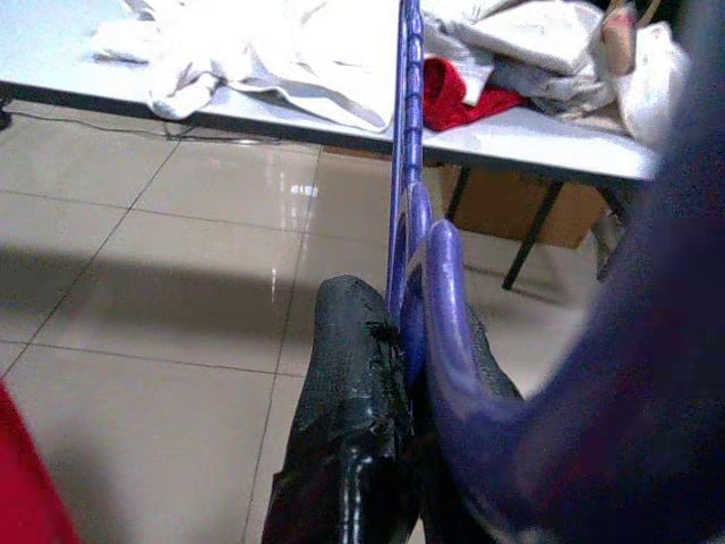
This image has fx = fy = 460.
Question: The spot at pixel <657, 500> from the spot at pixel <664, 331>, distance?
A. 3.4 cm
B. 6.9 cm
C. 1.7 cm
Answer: C

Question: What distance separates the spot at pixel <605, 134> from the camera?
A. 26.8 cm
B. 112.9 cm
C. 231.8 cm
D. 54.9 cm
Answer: D

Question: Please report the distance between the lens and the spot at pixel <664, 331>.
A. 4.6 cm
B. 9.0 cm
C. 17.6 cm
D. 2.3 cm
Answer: A

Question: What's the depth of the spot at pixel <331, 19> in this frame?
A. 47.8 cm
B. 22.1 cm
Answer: A

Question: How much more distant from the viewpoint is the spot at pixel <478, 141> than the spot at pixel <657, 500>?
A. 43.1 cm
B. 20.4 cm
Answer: A

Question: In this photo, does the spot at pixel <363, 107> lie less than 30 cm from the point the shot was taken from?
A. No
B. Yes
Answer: A

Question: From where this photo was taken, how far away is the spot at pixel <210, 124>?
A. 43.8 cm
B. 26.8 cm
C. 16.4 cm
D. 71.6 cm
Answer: A

